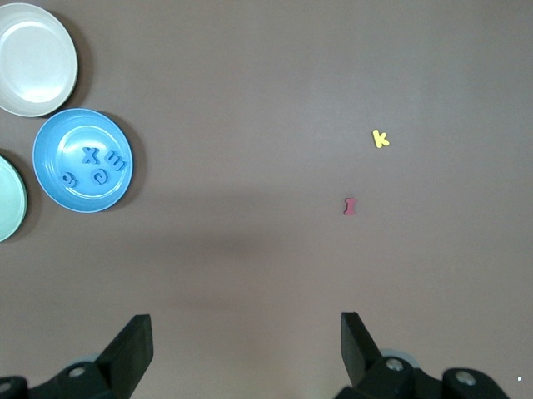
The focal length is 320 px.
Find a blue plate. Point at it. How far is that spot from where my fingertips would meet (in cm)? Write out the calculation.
Where the fingertips would meet: pixel (247, 317), depth: about 16.4 cm
Blue plate: pixel (82, 151), depth: about 62.2 cm
Forward = object depth - fingertip depth = 62.2 - 16.4 = 45.8 cm
Right of the fingertips: about -35.2 cm
Down from the fingertips: about -15.6 cm
Total distance = sqrt(forward^2 + right^2 + down^2) = sqrt(45.8^2 + (-35.2)^2 + (-15.6)^2) = 59.8 cm
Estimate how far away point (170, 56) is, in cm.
58.9
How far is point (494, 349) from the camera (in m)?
0.63
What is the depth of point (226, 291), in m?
0.65
